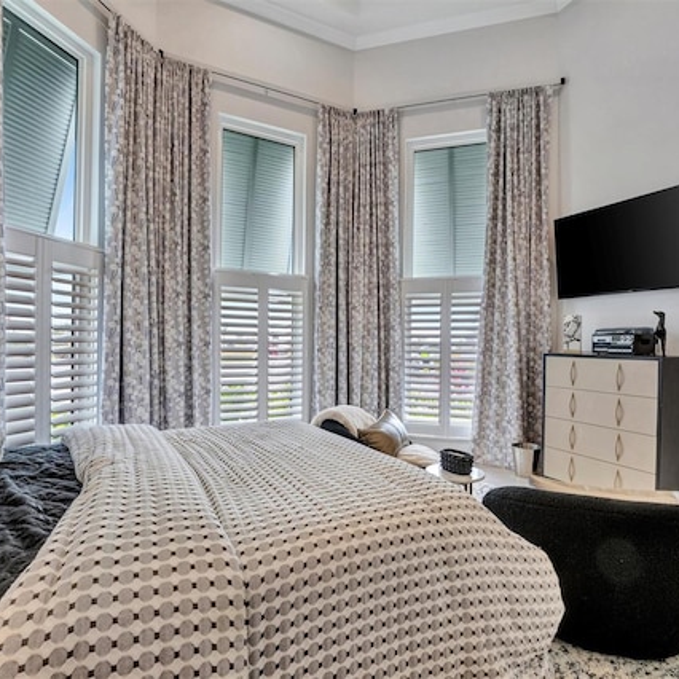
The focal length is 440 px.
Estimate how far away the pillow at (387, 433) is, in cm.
245.1
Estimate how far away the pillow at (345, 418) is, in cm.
265.0
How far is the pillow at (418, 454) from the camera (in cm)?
250.8
